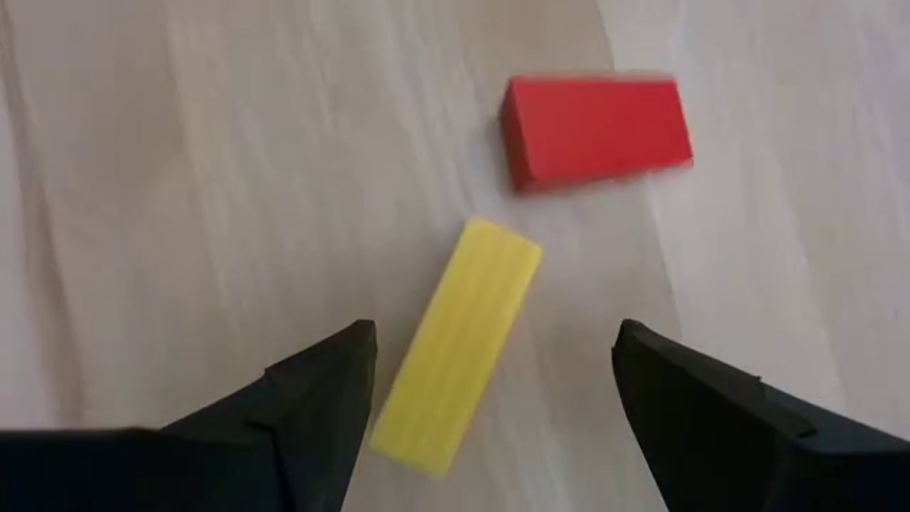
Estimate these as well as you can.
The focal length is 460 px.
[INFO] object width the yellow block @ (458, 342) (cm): 2.4
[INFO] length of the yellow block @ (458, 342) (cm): 7.4
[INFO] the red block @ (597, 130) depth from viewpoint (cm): 13.4
